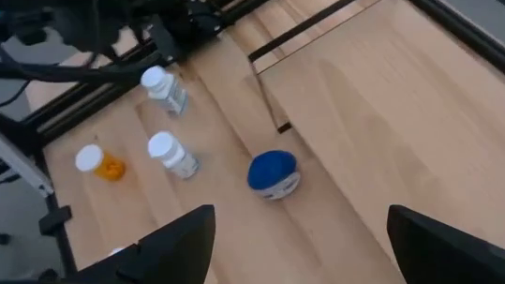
The true width of the white cap located at <89, 156> is 47 mm.
Taking its longest dimension, the white bottle located at <158, 81> measures about 92 mm.
For the white bottle located at <158, 81>, the width is 48 mm.
